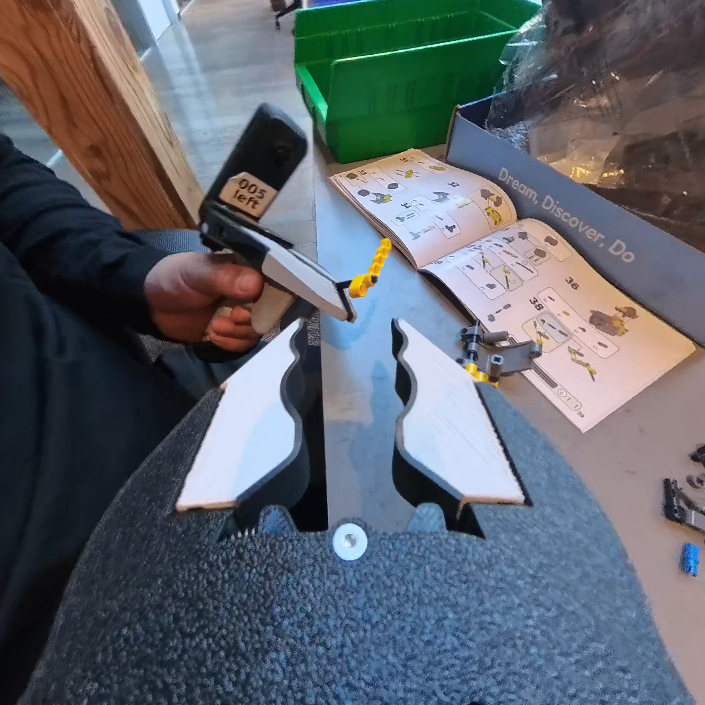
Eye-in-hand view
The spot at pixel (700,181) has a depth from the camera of 21.8 cm.
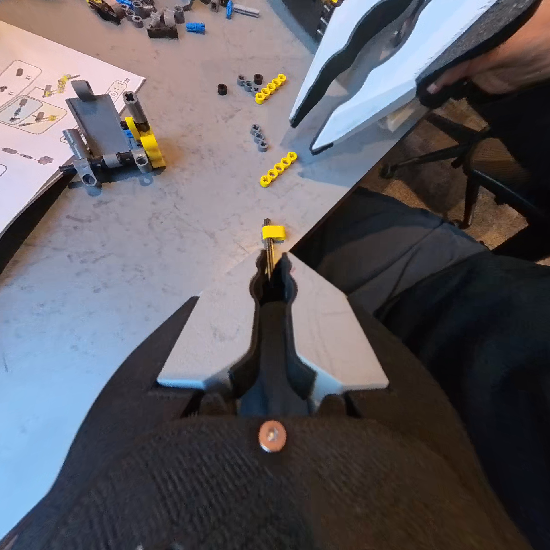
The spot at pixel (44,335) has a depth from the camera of 12.1 cm.
